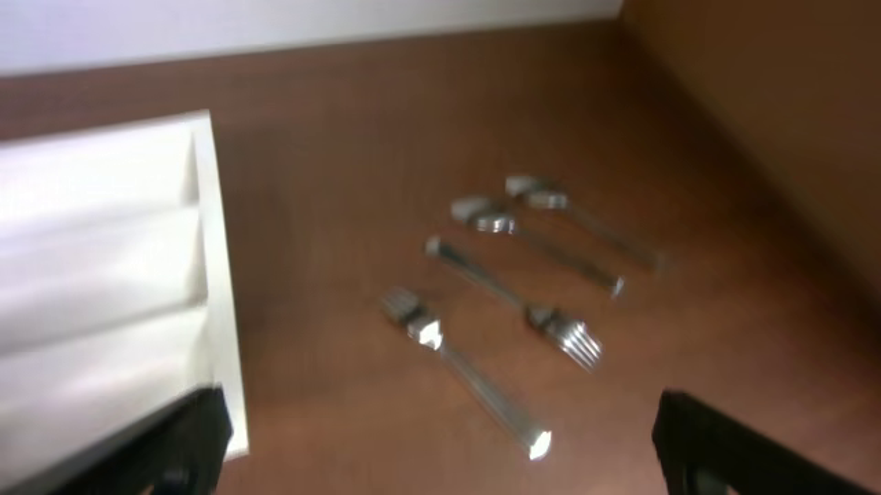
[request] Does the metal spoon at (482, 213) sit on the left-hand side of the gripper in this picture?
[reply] no
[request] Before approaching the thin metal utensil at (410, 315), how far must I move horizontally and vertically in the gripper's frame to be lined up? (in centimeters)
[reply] 2.5 cm to the left / 15.2 cm down
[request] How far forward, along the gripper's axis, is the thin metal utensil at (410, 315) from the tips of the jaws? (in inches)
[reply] ~10.5 in
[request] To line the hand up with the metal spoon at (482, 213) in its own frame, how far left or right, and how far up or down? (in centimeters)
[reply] 4.6 cm to the right / 9.4 cm down
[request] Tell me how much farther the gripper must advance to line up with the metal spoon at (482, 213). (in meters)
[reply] ~0.373 m
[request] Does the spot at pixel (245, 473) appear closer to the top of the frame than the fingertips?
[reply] no
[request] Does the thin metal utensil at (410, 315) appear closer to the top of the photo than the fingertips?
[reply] yes
